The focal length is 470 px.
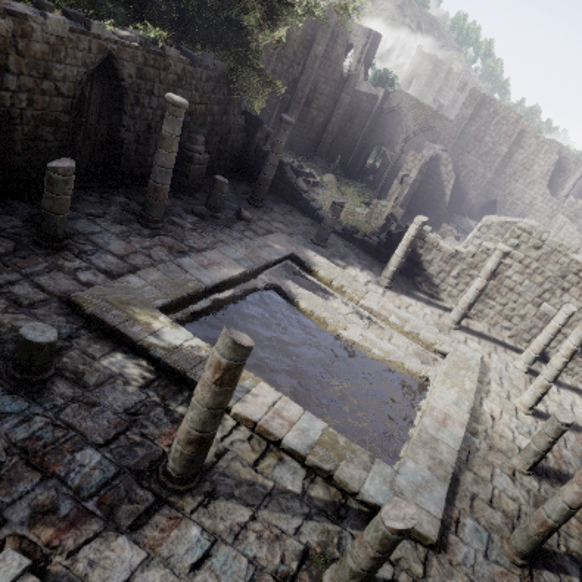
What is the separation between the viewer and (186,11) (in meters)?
20.8

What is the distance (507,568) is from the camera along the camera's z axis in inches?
368

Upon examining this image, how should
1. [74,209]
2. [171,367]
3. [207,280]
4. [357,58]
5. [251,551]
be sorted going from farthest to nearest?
[357,58] > [74,209] > [207,280] > [171,367] > [251,551]

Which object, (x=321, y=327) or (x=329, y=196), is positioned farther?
(x=329, y=196)

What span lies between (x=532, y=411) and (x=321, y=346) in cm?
808

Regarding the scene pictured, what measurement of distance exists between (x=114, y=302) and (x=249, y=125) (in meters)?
14.6

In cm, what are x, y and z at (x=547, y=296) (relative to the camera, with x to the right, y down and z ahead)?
(1155, 23, 1980)

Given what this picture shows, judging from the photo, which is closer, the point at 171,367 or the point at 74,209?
the point at 171,367

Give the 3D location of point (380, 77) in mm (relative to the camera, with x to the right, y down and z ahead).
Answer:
(11255, -25501, 58782)

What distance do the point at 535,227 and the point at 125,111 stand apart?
16.4m

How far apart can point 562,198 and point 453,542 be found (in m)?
54.8

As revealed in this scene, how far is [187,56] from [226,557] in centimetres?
1652

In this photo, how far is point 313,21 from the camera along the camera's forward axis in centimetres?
4193

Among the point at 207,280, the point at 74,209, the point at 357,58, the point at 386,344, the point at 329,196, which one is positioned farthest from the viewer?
the point at 357,58

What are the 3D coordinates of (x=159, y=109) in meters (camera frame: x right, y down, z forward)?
(-4.33, -6.14, 17.94)

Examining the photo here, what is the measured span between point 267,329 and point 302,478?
5552 mm

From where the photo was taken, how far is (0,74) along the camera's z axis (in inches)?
509

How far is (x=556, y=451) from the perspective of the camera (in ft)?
46.4

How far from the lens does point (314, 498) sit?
30.0 ft

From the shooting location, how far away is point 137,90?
1668 centimetres

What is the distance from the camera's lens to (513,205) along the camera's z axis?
4796cm

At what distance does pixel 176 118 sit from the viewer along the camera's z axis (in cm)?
1464

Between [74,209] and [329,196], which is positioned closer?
[74,209]
